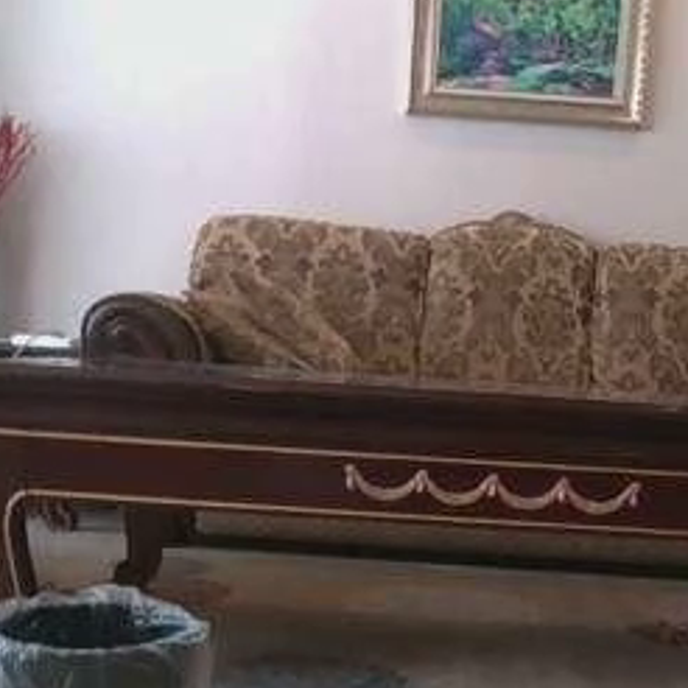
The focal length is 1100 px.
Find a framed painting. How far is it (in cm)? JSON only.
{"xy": [535, 9], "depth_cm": 361.2}
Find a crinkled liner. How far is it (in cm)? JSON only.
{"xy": [88, 667], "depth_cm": 106.0}
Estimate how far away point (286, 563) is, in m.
2.790
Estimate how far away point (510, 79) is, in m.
3.644
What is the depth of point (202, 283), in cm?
342.1
